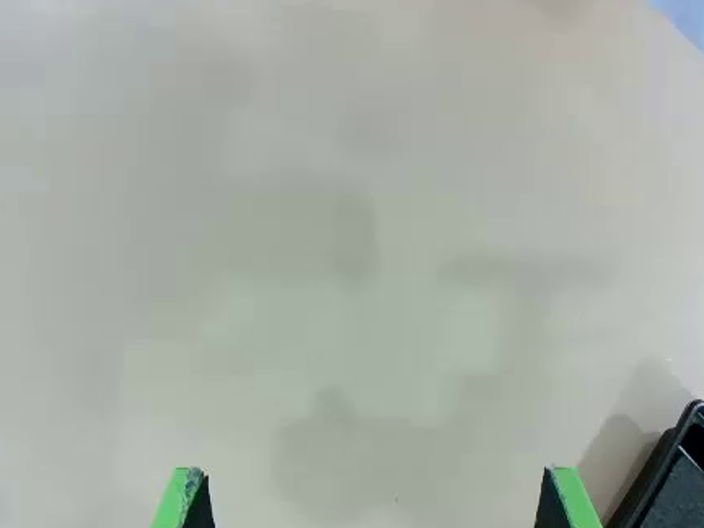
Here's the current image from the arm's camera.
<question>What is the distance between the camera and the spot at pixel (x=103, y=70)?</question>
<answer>Roughly 26.5 centimetres</answer>
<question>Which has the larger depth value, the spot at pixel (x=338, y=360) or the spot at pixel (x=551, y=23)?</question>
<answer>The spot at pixel (x=551, y=23)</answer>
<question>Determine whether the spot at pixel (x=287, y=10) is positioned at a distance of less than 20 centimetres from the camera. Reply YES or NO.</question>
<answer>NO</answer>
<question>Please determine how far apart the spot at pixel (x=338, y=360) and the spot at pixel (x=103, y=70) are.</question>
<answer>Roughly 18.3 centimetres</answer>
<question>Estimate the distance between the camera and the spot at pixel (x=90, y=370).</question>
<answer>Roughly 23.4 centimetres</answer>
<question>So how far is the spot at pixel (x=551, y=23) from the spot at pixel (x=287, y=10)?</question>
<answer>Roughly 15.1 centimetres</answer>
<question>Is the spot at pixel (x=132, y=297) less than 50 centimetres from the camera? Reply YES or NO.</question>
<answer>YES</answer>
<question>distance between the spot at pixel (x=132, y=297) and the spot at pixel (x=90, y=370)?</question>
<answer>Roughly 3.7 centimetres</answer>
